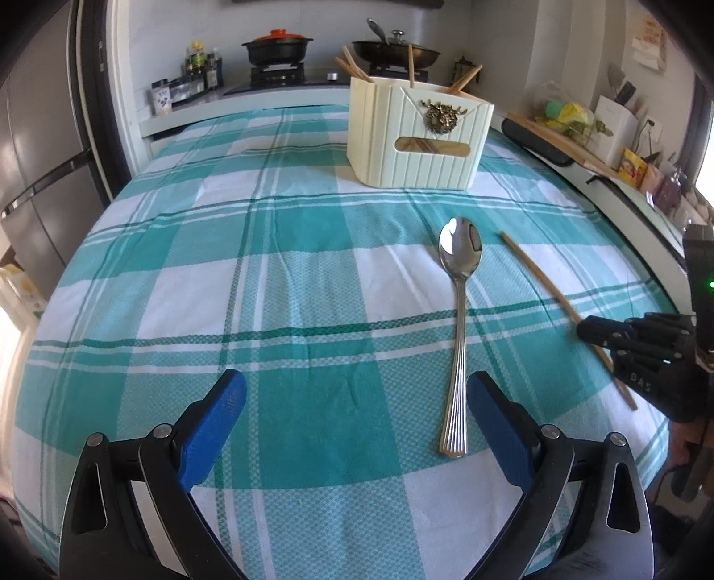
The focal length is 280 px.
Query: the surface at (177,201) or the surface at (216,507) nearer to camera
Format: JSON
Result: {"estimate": "surface at (216,507)"}
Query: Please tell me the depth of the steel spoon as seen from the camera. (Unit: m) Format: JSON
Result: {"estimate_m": 0.206}
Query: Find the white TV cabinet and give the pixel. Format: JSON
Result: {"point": null}
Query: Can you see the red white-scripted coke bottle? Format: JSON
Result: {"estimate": false}
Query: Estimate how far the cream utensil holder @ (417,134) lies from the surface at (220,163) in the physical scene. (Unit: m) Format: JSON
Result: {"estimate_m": 0.290}
